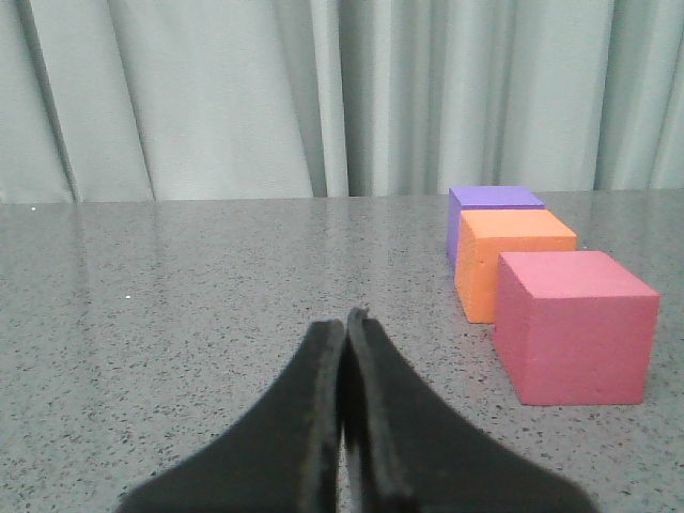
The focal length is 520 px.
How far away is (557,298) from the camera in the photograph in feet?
0.796

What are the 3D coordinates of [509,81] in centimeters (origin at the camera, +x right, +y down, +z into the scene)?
(20.6, -18.7, 65.2)

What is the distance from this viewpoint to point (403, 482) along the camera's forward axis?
0.060 meters

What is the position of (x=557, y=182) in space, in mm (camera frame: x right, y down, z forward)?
(269, -63, 661)

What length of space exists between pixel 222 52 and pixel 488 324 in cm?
44.5

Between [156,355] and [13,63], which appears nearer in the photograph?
[156,355]

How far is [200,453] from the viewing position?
67 millimetres

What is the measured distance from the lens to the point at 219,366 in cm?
30.1

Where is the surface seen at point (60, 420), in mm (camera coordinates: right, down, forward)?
(-139, 92, 260)

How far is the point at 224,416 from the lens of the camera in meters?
0.259

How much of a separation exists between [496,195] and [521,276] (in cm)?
16.8

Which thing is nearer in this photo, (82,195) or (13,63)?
(13,63)

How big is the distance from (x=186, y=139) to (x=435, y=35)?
327 millimetres

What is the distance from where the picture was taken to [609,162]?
662 millimetres

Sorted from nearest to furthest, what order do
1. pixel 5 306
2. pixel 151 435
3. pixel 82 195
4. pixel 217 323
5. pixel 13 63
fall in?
pixel 151 435
pixel 217 323
pixel 5 306
pixel 13 63
pixel 82 195

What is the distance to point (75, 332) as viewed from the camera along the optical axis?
34.4 cm

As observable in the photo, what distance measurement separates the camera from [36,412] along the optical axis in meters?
0.267

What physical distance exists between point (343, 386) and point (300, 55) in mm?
583

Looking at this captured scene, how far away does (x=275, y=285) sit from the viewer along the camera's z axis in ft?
1.330

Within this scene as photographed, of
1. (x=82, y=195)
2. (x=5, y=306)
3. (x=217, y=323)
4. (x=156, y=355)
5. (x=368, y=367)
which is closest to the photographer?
(x=368, y=367)

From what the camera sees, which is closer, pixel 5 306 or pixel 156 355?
pixel 156 355

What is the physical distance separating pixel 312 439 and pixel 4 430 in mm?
252

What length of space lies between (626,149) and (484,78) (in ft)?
0.644
